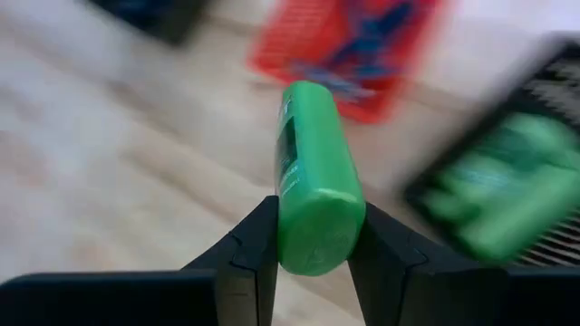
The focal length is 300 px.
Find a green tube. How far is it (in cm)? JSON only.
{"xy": [323, 203], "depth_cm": 7.7}
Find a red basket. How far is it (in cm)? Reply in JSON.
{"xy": [306, 32], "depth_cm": 26.3}
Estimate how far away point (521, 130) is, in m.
0.214
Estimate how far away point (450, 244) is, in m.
0.214
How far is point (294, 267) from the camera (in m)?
0.088
